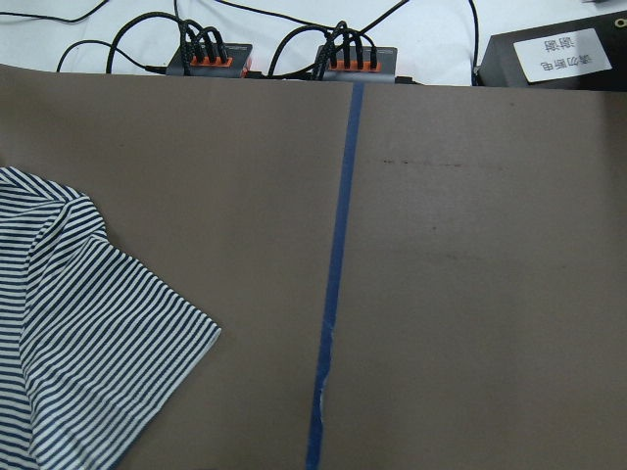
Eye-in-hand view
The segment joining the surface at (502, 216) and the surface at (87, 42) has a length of 57.2 cm.
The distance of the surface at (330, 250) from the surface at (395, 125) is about 12.6 cm.
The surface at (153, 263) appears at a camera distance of 38.7 cm.
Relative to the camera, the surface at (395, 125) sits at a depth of 39.8 cm.
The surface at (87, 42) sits 60.8 cm from the camera.
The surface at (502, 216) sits 36.3 cm from the camera.
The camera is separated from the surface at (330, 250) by 37.1 cm.
